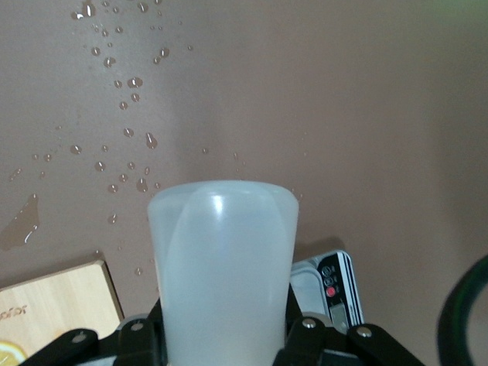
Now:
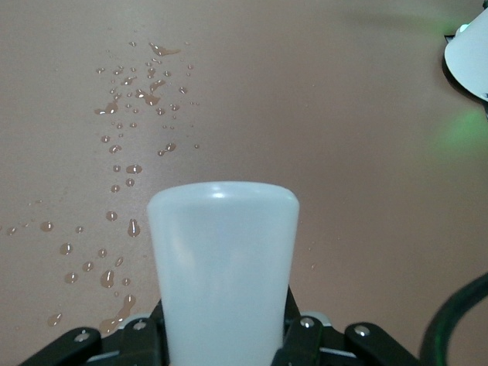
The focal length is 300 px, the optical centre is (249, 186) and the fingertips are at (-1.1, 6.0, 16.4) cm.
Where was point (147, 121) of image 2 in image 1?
[132, 23]
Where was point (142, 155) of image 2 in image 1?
[138, 65]
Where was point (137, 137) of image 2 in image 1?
[127, 44]
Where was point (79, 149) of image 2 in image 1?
[73, 67]
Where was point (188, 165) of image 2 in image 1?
[187, 71]
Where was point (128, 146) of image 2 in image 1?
[122, 57]
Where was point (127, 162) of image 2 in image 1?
[126, 76]
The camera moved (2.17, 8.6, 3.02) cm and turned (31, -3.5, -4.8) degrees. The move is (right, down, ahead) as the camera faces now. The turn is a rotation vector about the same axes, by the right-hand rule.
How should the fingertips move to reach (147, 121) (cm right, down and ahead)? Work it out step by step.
In image 1: (132, 23)
Lens distortion: small
Without the rotation = (132, 23) rotated by (-31, 3.5, 4.8) degrees = (172, 193)
Shift in y = 193 - 121 = 72 px
Pixels from centre = 193 - 186 = 7 px
Depth = (focal length · move down - pixels from centre · move ahead) / shift = (300 · 8.6 - 7 · 3.02) / 72 = (2580 - 21.14) / 72 = 2558.86 / 72 = 35.5 cm
Right of the camera = (x - centre x) · depth / focal length = (147 - 249) · 35.5 / 300 = -12.1 cm
Down from the camera = (y - centre y) · depth / focal length = (121 - 186) · 35.5 / 300 = -7.7 cm
From the fingertips = (right, down, depth) - fingertips = (-12.1, -7.7, 35.5) - (-1.1, 6.0, 16.4) = (-11.0, -13.7, 19.1) cm
Between the fingers? no
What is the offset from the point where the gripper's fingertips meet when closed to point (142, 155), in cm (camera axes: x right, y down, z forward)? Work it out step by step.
In image 1: (138, 65)
Lens distortion: small
Without the rotation = (138, 65) rotated by (-31, 3.5, 4.8) degrees = (168, 227)
Shift in y = 227 - 155 = 72 px
Pixels from centre = 227 - 186 = 41 px
Depth = (focal length · move down - pixels from centre · move ahead) / shift = (300 · 8.6 - 41 · 3.02) / 72 = (2580 - 123.82) / 72 = 2456.18 / 72 = 34.1 cm
Right of the camera = (x - centre x) · depth / focal length = (142 - 249) · 34.1 / 300 = -12.2 cm
Down from the camera = (y - centre y) · depth / focal length = (155 - 186) · 34.1 / 300 = -3.5 cm
From the fingertips = (right, down, depth) - fingertips = (-12.2, -3.5, 34.1) - (-1.1, 6.0, 16.4) = (-11.1, -9.5, 17.7) cm
Between the fingers? no
